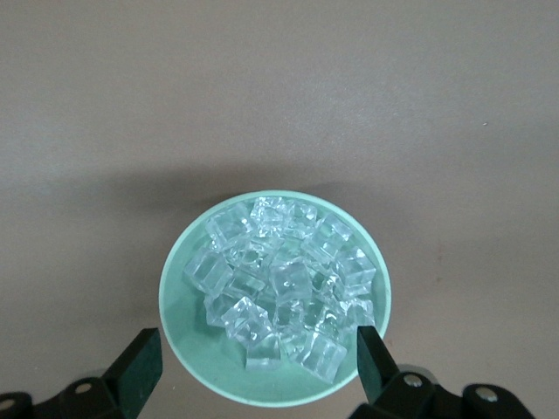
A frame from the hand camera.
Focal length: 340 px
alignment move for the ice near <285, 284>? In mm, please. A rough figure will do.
right by 13mm; up by 9mm

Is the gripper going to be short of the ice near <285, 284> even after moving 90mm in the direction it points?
no

